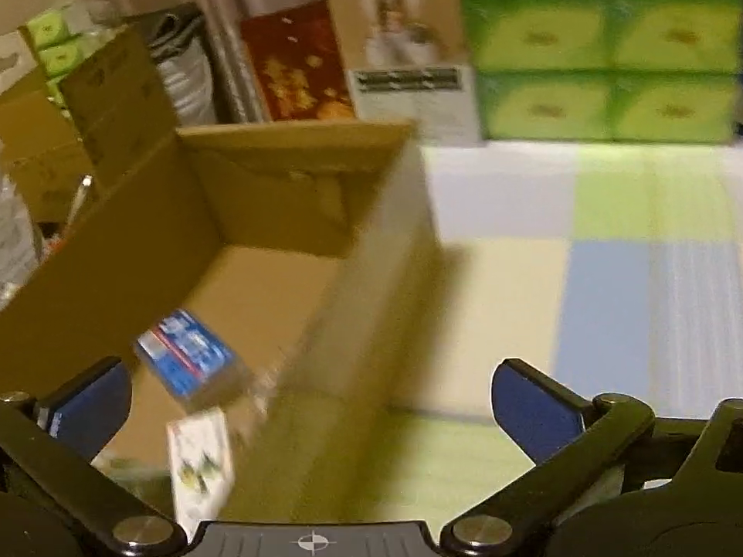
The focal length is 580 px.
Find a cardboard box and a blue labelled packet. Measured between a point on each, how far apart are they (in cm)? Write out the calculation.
Cardboard box: at (397, 13), depth ≈ 51.1 cm
Blue labelled packet: at (195, 365), depth ≈ 38.5 cm
Difference in the image plane ≈ 33.5 cm
Depth difference = 51.1 - 38.5 = 12.6 cm
Straight-line distance = √(difference in the image plane² + depth difference²) = √(33.5² + 12.6²) = 35.8 cm
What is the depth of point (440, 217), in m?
0.50
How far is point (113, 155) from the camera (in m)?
1.18
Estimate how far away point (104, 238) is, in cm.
40.8
